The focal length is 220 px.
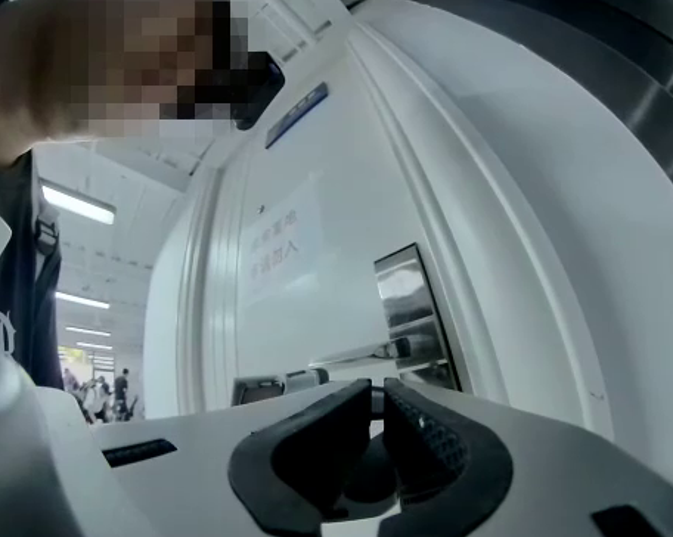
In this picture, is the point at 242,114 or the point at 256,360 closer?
the point at 242,114

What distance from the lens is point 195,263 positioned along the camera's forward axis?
2.629ft

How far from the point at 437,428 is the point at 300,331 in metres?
0.35

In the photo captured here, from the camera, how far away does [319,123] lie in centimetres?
55.3

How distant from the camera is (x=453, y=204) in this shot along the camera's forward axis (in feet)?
0.73

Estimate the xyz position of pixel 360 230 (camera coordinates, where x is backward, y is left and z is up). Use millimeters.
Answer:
(-355, -39, 61)

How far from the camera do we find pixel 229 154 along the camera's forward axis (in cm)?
98.6

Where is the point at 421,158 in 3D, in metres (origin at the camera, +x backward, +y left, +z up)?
(-0.266, -0.110, 0.148)

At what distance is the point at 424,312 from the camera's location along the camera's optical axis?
24.7cm

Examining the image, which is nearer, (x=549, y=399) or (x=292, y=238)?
(x=549, y=399)

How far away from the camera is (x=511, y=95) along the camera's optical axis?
0.21 metres

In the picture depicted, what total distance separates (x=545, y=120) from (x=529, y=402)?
31.9 centimetres

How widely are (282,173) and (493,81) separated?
1.728ft

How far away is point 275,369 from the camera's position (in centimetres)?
40.8

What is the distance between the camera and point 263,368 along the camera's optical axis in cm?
43.5

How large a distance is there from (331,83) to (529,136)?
646mm

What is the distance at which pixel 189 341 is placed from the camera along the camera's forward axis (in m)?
0.68

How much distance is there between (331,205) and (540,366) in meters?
0.40

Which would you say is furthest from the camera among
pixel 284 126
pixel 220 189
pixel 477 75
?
pixel 220 189

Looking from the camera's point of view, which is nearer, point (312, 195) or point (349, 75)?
point (312, 195)

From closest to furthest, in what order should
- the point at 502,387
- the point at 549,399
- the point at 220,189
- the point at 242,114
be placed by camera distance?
1. the point at 549,399
2. the point at 502,387
3. the point at 242,114
4. the point at 220,189

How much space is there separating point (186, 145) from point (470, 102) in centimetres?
186.1

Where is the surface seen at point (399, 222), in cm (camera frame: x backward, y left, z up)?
(-31.1, -9.0, 6.8)
